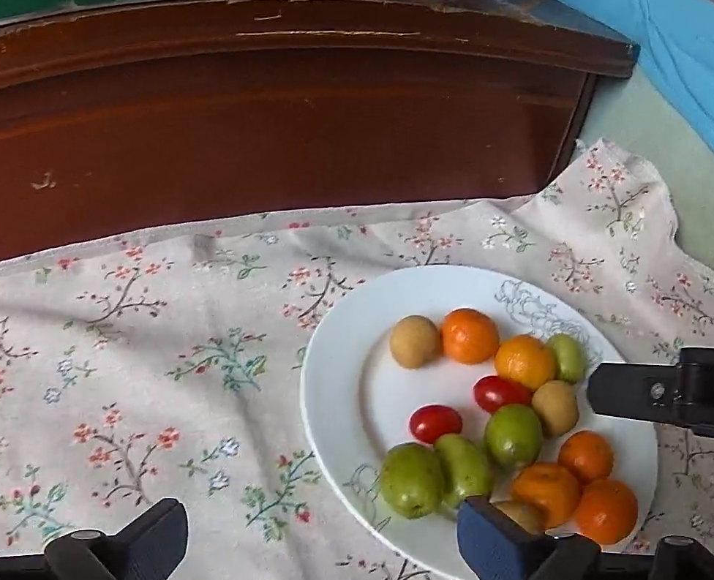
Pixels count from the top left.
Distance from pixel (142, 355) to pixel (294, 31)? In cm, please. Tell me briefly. approx 18.8 cm
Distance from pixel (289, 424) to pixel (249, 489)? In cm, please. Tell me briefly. approx 4.2 cm
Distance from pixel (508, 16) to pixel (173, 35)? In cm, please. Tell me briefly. approx 19.2 cm
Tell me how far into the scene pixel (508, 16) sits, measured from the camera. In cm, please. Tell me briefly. Close to 29.5 cm.
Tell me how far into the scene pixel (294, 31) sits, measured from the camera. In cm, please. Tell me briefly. Roughly 25.9 cm.
